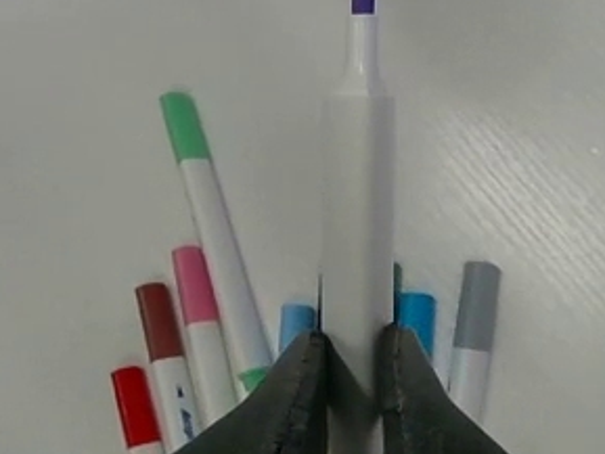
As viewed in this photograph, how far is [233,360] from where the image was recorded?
1.017 feet

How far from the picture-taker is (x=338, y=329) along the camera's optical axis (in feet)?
0.456

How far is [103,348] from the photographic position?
0.332 meters

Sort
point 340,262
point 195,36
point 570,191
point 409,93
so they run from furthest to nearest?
1. point 195,36
2. point 409,93
3. point 570,191
4. point 340,262

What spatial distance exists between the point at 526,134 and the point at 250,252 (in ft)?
0.365

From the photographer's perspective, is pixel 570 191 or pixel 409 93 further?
pixel 409 93

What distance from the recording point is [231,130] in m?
0.330

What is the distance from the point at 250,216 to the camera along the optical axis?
0.320 m

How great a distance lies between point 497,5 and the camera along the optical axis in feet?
0.984

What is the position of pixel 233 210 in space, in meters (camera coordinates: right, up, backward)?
(-0.026, 0.006, -0.323)

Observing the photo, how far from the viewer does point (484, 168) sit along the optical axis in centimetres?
29.0

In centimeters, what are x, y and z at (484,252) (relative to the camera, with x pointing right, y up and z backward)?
(6.4, -0.9, -28.5)

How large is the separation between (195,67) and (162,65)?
0.015 m

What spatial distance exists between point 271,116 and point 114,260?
8.5cm

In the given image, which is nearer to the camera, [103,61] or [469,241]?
[469,241]

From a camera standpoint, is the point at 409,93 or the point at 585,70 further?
the point at 409,93

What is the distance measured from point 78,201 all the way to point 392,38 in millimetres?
144

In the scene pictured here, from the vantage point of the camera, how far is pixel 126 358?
0.327 m

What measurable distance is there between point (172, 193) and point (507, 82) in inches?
5.38

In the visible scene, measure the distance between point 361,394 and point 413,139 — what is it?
0.178 m

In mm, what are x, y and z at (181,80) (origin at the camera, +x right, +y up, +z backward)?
(-48, 59, -342)

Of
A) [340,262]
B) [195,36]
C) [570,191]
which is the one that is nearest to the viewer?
[340,262]

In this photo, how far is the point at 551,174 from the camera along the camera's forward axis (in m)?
0.281
